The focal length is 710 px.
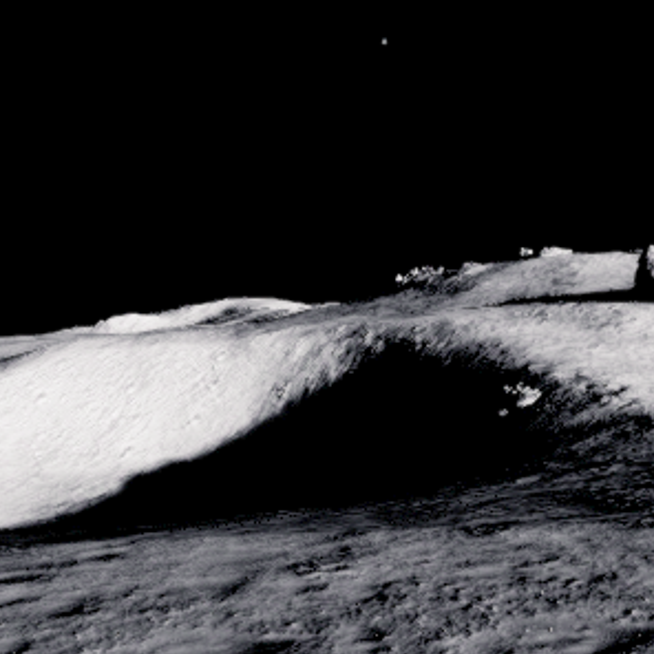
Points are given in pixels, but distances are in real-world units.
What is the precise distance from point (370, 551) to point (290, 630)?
387 centimetres

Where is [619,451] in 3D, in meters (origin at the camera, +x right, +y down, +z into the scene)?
(12.55, 5.31, 32.60)

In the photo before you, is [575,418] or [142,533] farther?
[575,418]

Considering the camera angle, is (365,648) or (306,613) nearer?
(365,648)

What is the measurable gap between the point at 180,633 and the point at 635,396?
47.8m

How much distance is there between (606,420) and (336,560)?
121 feet

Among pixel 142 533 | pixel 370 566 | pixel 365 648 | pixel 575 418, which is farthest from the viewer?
pixel 575 418

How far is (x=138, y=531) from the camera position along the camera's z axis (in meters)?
16.4

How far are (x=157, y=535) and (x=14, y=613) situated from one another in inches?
197

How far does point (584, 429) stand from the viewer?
4253 cm

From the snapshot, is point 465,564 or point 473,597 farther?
point 465,564

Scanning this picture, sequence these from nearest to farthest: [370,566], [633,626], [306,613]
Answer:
[633,626] < [306,613] < [370,566]

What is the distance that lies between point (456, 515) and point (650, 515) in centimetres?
380

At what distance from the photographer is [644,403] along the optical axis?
48.3 m

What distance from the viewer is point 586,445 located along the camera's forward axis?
36.7 metres

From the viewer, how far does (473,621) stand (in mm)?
8958

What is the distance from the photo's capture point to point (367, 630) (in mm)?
8715

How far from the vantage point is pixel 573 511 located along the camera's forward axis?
16.4m

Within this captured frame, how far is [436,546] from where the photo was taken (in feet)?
41.5

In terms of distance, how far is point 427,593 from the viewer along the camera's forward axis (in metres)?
10.1

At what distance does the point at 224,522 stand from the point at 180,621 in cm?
896

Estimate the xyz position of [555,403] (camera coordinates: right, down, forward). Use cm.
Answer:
(1586, 521, 5221)

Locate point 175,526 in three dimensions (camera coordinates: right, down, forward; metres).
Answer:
(-3.74, 4.80, 17.30)
